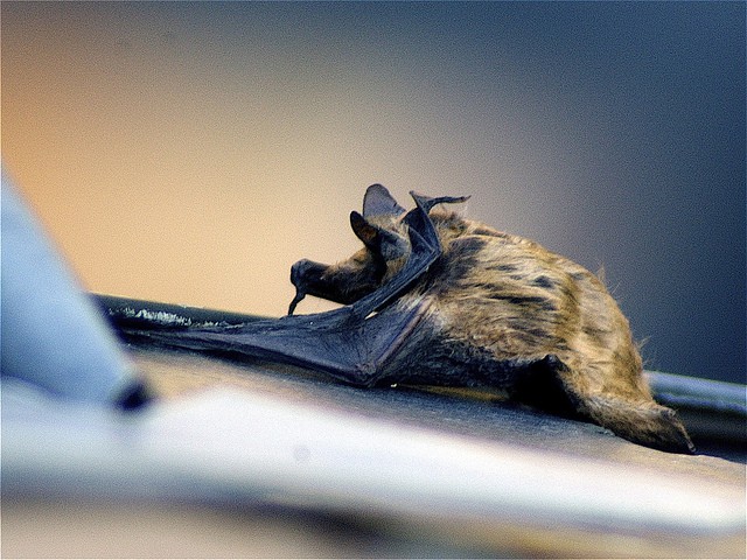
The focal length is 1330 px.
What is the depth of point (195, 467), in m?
0.134
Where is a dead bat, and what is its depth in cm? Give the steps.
Pixel: (459, 320)
Opposite edges: (123, 324), (641, 362)
Span in pixels = √((641 − 123)² + (362 − 324)²) = 519 px
True span ≈ 9.0 cm
Distance = focal length × true span / span in pixels = 1330 × 9.0 / 519 = 23.1 cm
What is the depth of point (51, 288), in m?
0.146
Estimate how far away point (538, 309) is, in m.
0.227
